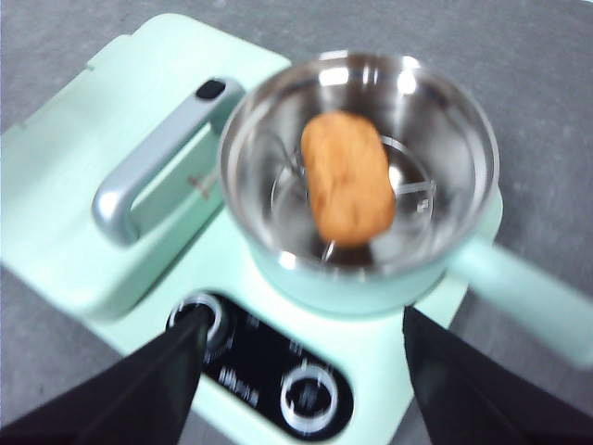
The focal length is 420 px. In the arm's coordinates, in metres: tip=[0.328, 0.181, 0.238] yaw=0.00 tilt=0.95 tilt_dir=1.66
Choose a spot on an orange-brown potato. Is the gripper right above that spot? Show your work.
Orange-brown potato: at (350, 194)
Spot straight below the gripper: (333, 403)
Error right in the picture ≈ 0.016 m
Error up in the picture ≈ 0.096 m
Picture right, in the arm's axes = (cos(yaw), sin(yaw)) = (cos(0.00), sin(0.00)) = (1.000, 0.000)
Picture up, in the arm's axes = (-sin(yaw), cos(yaw)) = (0.000, 1.000)
Move = error right × picture right + error up × picture up = 0.016 × (1.000, 0.000) + 0.096 × (0.000, 1.000) = (0.016, 0.096) m
Goal = tip + move = (0.328, 0.181) + (0.016, 0.096) = (0.344, 0.277) m
Length of the move = √(0.016² + 0.096²) = 0.097 m
Lined up (within 0.02 m)? 0.097 ≥ 0.02, so no
